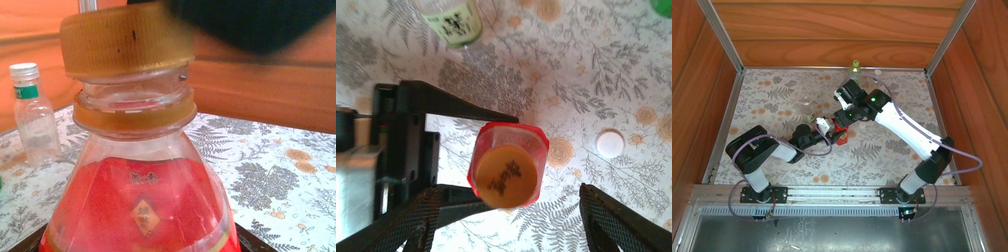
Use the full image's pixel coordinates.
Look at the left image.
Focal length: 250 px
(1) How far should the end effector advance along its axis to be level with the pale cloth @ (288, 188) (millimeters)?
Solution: 221 millimeters
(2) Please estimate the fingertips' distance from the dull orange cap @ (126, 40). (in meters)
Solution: 0.070 meters
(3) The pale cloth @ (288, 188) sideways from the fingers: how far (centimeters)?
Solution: 21.3 centimeters right
